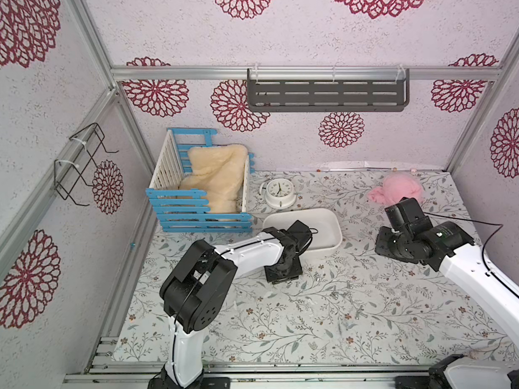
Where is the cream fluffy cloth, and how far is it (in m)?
(228, 162), 1.119 m
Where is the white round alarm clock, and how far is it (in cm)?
(279, 193), 111.6 cm
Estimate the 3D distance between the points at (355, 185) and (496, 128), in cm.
49.4
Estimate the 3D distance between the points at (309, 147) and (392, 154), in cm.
33.6
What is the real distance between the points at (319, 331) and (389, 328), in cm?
19.4
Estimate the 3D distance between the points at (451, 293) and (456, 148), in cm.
56.3
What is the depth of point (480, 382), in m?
0.56
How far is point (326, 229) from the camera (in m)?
1.05
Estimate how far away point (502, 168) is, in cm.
98.8
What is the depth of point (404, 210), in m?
0.61
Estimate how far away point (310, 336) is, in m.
0.84
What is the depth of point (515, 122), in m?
0.93
